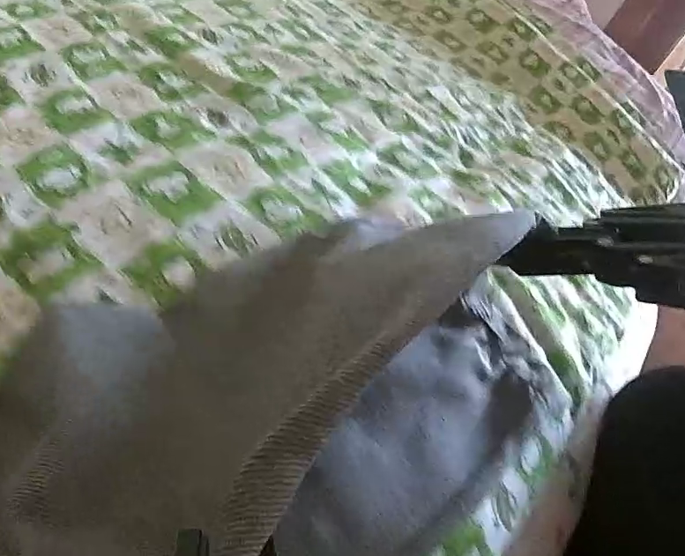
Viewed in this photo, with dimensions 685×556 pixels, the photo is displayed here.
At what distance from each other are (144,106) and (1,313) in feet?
0.566

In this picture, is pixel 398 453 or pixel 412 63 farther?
pixel 412 63

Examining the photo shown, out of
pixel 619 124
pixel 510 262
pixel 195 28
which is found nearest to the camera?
pixel 510 262

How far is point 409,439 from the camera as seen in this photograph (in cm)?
22.7

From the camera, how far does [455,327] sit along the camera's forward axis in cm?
27.8

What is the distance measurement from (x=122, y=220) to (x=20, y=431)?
13.8 cm

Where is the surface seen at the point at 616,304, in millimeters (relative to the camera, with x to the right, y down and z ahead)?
(235, 9, 422)

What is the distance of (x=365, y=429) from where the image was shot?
221 millimetres

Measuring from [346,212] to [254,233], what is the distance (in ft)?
0.219

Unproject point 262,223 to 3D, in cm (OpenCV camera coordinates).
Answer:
(-4.2, -3.0, 29.0)

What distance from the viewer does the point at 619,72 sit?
0.774 m

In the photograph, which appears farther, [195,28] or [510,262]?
[195,28]

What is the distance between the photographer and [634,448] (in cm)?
31.7

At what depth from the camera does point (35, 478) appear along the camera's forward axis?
0.424 feet

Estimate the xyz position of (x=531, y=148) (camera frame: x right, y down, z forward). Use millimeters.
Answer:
(205, -146, 553)

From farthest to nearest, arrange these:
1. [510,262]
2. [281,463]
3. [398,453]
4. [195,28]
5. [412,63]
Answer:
[412,63], [195,28], [510,262], [398,453], [281,463]

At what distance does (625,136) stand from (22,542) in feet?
2.597

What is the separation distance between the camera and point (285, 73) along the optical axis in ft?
1.389

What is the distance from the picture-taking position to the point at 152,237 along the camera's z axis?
0.255 metres

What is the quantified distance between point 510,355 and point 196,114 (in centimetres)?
24.0

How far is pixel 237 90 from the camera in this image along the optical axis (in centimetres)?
36.9

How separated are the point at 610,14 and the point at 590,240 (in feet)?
5.817

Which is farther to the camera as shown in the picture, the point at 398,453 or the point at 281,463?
the point at 398,453
